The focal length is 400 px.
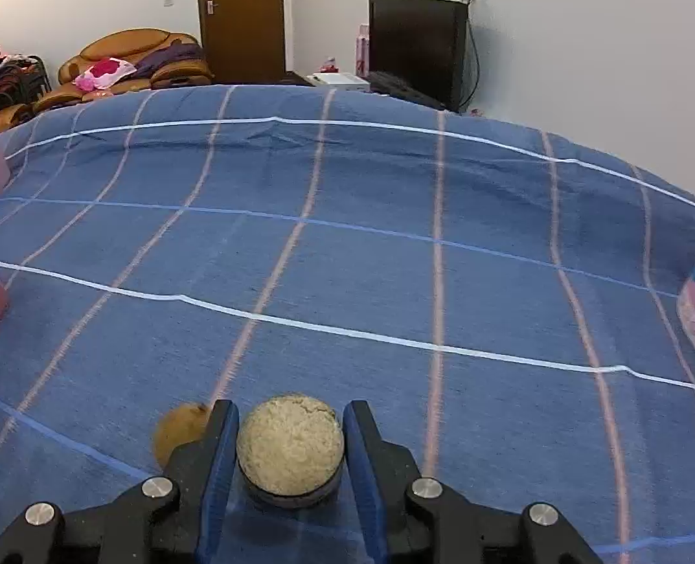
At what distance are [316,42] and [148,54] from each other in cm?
153.4

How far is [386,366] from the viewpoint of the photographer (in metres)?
0.17

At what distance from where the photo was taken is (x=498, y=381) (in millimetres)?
170

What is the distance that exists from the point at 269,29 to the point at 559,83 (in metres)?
3.60

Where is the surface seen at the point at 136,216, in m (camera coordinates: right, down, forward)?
(-0.153, -0.050, 0.260)

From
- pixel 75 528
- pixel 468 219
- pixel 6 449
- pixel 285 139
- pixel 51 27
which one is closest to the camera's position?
pixel 75 528

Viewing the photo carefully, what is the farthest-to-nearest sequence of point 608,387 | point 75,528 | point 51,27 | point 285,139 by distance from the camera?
point 51,27
point 285,139
point 608,387
point 75,528

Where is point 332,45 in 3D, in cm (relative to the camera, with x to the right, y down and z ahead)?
(-5.2, -189.3, 277.7)

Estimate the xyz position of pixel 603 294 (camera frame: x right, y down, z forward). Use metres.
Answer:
(0.173, 0.005, 0.227)

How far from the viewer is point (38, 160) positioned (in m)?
0.33

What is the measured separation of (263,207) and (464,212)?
141 mm

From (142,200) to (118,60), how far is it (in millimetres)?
3426

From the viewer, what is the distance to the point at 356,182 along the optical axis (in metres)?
0.28

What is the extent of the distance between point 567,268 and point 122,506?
0.28 m

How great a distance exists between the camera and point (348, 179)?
0.28 metres

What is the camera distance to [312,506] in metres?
0.12

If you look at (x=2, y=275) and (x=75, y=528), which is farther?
(x=2, y=275)

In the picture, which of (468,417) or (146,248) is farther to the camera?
(146,248)

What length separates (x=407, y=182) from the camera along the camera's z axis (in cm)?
27.8

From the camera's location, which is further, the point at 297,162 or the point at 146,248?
the point at 297,162

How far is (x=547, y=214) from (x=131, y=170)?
337 mm

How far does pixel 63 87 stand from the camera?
2.52 m

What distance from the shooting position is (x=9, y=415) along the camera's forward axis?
126 millimetres
